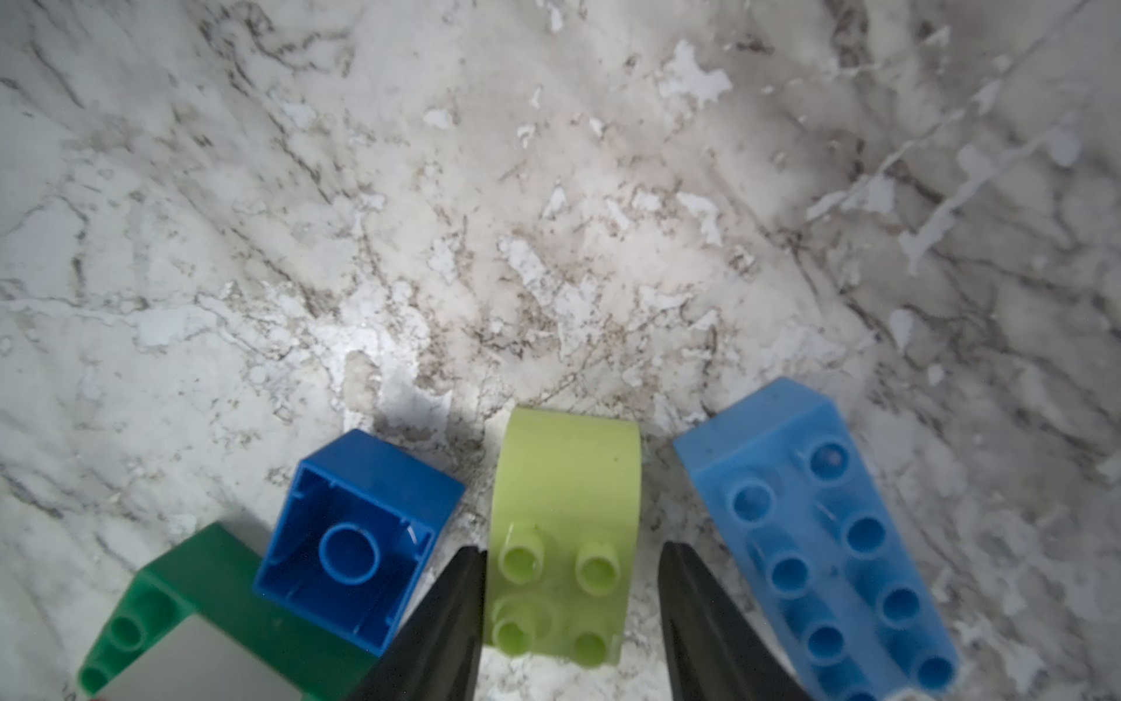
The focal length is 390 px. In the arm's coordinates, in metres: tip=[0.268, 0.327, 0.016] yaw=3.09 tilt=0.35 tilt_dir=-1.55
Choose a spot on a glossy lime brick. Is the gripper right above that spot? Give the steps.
Glossy lime brick: at (570, 461)
Going straight down, the gripper lands at: (565, 572)
Error right in the image ≈ 0.001 m
Error up in the image ≈ 0.028 m
Image right, in the arm's axes = (cos(yaw), sin(yaw)) = (cos(3.09), sin(3.09)) = (-0.999, 0.052)
Image up, in the arm's axes = (-sin(yaw), cos(yaw)) = (-0.052, -0.999)
Move = error right × image right + error up × image up = 0.001 × (-0.999, 0.052) + 0.028 × (-0.052, -0.999) = (-0.002, -0.028) m
New position = tip + move = (0.268, 0.327) + (-0.002, -0.028) = (0.266, 0.299) m
Length of the move = √((-0.002)² + (-0.028)²) = 0.028 m
Lined up (within 0.02 m)? 0.028 ≥ 0.02, so no
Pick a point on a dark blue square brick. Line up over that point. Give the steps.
Dark blue square brick: at (368, 507)
Going straight down, the gripper lands at: (565, 572)
Error right in the image ≈ -0.045 m
Error up in the image ≈ 0.017 m
Image right, in the arm's axes = (cos(yaw), sin(yaw)) = (cos(3.09), sin(3.09)) = (-0.999, 0.052)
Image up, in the arm's axes = (-sin(yaw), cos(yaw)) = (-0.052, -0.999)
Move = error right × image right + error up × image up = -0.045 × (-0.999, 0.052) + 0.017 × (-0.052, -0.999) = (0.044, -0.019) m
New position = tip + move = (0.268, 0.327) + (0.044, -0.019) = (0.312, 0.308) m
Length of the move = √(0.044² + (-0.019)²) = 0.048 m
Lined up before the move (within 0.02 m)? 0.048 ≥ 0.02, so no
